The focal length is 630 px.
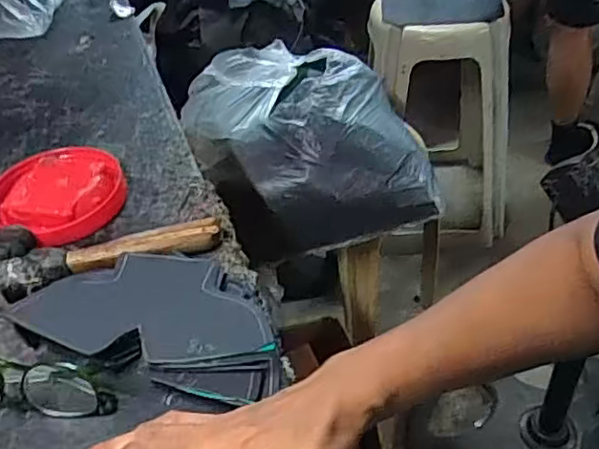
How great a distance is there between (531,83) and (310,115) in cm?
124.4

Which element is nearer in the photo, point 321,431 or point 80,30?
point 321,431

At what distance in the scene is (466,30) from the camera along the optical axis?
1225 millimetres

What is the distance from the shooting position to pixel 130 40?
0.855 m

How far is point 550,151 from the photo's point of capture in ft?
5.683

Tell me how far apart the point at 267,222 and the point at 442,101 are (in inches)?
48.11

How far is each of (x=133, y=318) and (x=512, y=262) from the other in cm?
27.9

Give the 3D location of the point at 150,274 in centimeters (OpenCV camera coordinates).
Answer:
(-11.4, 3.8, 48.3)

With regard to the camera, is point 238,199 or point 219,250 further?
point 238,199

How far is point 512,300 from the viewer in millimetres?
394

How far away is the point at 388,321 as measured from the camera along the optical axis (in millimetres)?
1444

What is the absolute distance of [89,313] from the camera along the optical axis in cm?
47.8

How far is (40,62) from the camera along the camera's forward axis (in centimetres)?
82.2

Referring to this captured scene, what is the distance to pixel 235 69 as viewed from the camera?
3.403 feet

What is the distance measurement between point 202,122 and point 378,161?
31.5 cm

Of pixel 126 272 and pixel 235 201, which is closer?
pixel 126 272

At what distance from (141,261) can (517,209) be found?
4.152ft

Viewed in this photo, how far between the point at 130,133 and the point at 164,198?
0.128 metres

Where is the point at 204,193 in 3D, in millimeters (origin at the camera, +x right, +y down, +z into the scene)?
(-89, -29, 595)

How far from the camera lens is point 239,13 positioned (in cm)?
131.1

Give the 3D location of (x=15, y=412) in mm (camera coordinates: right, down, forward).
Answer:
(-195, 129, 436)

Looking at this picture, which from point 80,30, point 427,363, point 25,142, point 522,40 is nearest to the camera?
point 427,363

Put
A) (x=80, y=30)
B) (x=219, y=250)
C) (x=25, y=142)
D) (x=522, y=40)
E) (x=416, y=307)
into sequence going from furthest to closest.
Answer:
(x=522, y=40)
(x=416, y=307)
(x=80, y=30)
(x=25, y=142)
(x=219, y=250)
